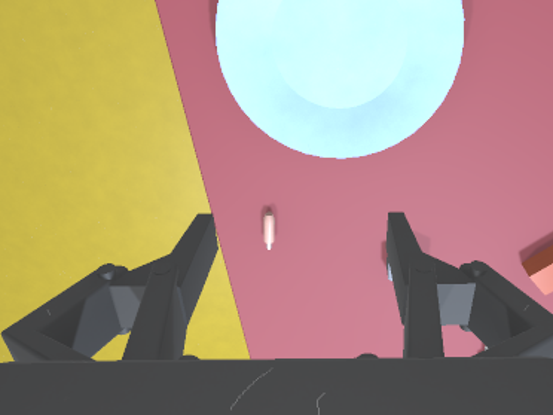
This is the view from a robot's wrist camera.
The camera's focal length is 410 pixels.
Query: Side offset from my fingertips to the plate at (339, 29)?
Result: Right by 2.0 cm
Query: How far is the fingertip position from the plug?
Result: 31.9 cm
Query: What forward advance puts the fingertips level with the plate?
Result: 26.5 cm
